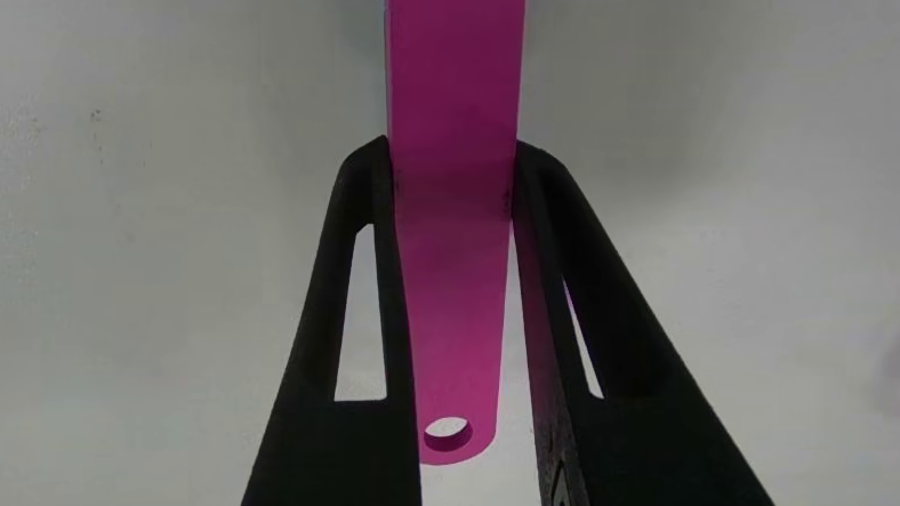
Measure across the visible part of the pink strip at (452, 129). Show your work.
Real size ≈ 1.9 cm
Endpoints: (390, 129), (516, 129)
Size in pixels = 516 - 390 = 126 px
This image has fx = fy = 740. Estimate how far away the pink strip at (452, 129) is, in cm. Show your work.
Depth = focal length × real size / size in pixels = 740 × 1.9 / 126 = 11.2 cm
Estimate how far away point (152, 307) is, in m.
0.16
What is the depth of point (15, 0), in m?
0.13
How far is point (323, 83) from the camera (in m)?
0.14
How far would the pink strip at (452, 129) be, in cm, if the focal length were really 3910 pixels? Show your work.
Depth = focal length × real size / size in pixels = 3910 × 1.9 / 126 = 59.0 cm
